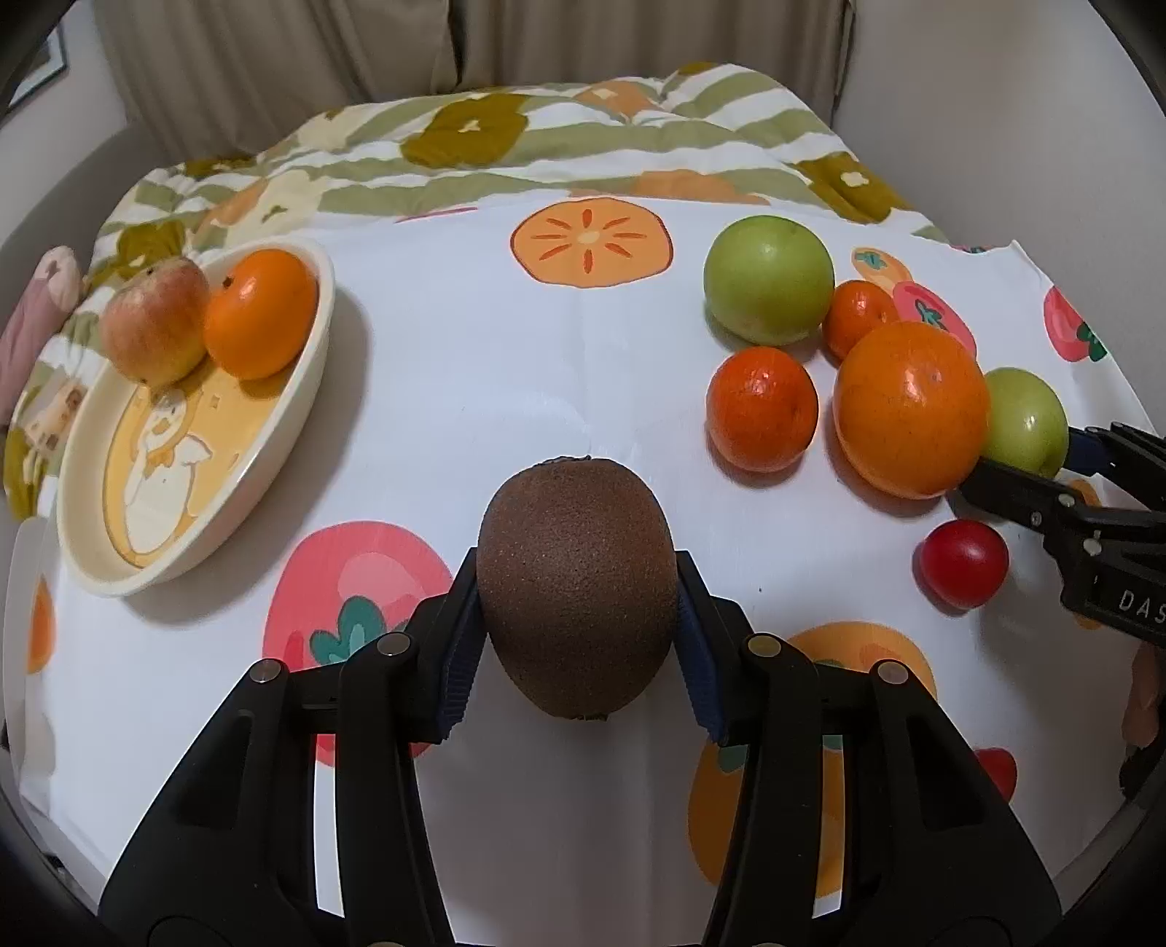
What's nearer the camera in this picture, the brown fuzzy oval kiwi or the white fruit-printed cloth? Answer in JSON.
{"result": "brown fuzzy oval kiwi"}

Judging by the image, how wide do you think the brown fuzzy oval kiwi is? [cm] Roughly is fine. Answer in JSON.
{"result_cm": 4}

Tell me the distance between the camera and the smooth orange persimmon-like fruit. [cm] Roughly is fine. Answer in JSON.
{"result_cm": 14}

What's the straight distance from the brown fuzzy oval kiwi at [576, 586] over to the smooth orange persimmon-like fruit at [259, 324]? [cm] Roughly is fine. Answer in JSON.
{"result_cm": 16}

